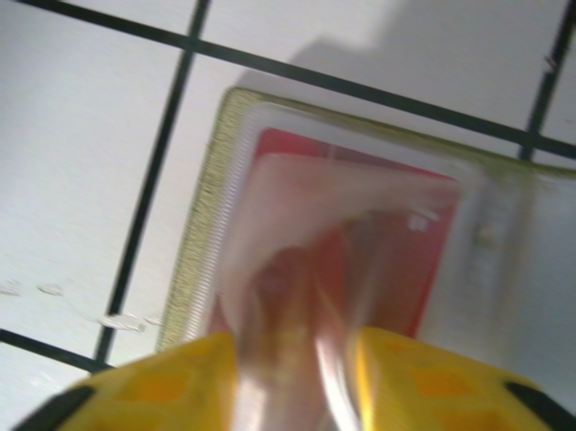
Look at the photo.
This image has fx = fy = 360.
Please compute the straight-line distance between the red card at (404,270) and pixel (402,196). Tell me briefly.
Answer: Looks like 2 cm.
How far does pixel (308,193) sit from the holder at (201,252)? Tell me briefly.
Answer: 4 cm
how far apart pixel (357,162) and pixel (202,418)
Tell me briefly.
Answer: They're about 7 cm apart.
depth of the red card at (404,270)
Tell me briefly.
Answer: 10 cm from the camera.
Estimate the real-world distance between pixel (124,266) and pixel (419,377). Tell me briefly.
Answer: Estimated: 8 cm.
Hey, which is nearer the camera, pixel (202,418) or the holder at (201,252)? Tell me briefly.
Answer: Going with pixel (202,418).
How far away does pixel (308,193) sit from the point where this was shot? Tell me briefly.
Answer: Estimated at 10 cm.
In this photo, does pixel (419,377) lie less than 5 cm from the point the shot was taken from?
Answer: no
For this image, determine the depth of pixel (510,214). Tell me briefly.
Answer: Its depth is about 10 cm.
